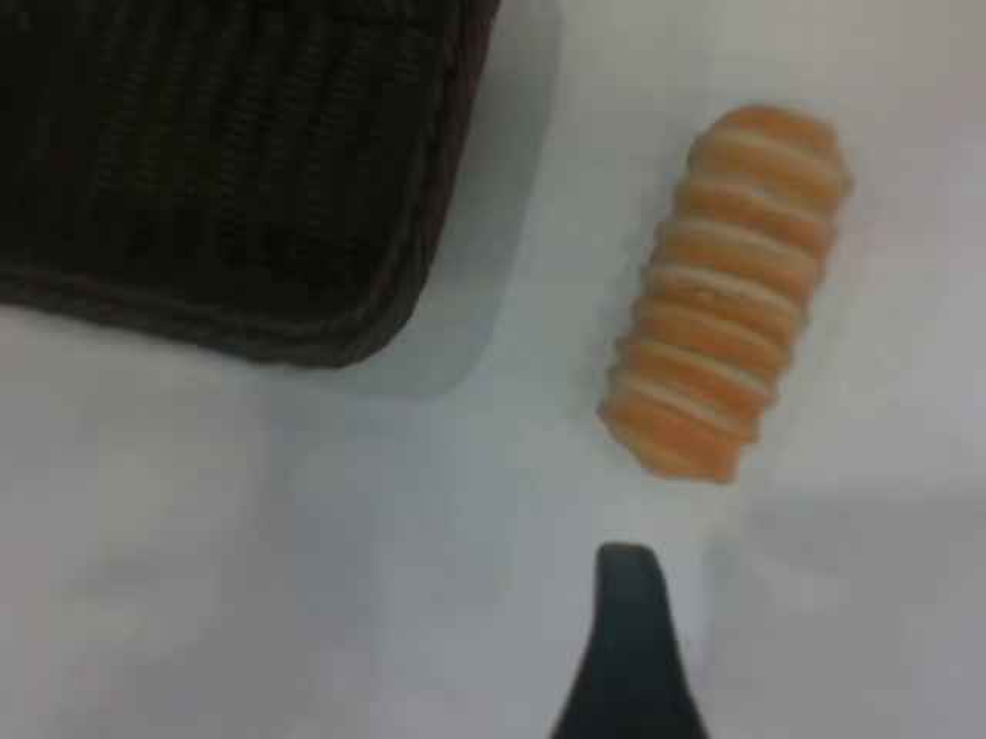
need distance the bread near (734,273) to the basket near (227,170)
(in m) 0.238 m
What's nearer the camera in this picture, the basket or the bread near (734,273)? the bread
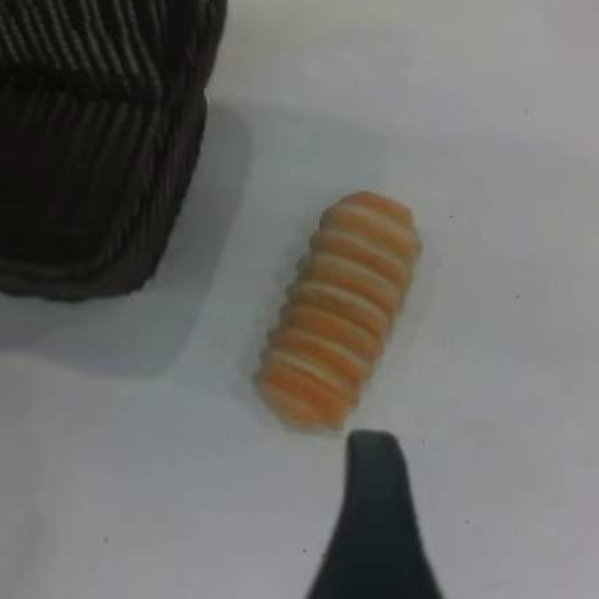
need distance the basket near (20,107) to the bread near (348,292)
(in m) 0.265 m
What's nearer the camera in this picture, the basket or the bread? the bread
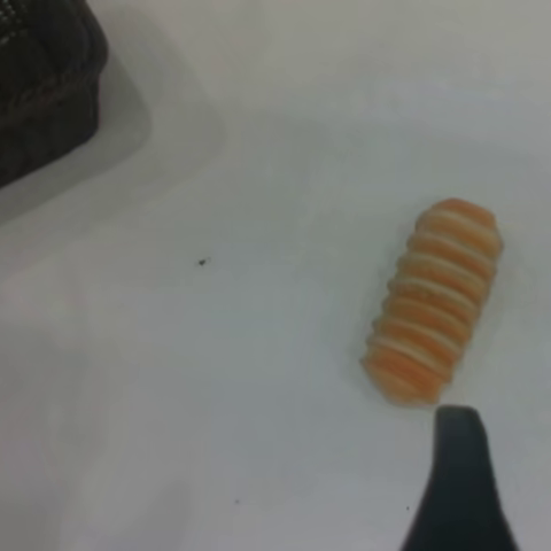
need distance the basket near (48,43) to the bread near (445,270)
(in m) 0.354 m
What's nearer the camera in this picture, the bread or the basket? the bread
